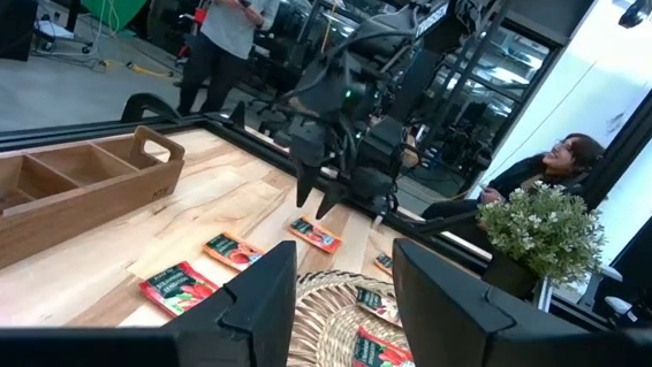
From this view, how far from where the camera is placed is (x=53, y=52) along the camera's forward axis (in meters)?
3.38

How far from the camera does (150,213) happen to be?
1.387ft

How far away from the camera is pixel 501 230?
66.7 centimetres

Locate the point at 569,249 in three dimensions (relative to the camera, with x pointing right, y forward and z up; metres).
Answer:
(0.387, 0.600, -0.105)

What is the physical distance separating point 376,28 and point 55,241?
422mm

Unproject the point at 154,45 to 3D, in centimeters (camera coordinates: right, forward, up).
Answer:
(-193.7, 417.3, 156.2)

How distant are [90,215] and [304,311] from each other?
22.9 cm

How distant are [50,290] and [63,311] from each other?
0.02 m

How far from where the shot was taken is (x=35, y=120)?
218.2 centimetres

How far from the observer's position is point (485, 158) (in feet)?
10.93

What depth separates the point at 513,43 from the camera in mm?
3277

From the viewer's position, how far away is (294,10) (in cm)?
356.4

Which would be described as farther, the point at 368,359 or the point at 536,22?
the point at 536,22

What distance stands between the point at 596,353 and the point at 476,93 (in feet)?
11.95

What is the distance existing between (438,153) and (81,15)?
12.720ft

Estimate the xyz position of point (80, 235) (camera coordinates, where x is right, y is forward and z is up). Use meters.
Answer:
(-0.229, 0.336, -0.048)

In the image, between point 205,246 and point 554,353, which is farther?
point 205,246

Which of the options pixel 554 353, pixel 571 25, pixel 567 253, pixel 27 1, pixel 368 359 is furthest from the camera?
pixel 571 25

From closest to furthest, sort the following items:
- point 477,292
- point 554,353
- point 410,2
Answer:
point 554,353 < point 477,292 < point 410,2

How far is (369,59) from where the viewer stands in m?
0.48

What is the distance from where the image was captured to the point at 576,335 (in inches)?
1.69

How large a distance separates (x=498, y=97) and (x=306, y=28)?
1.85m
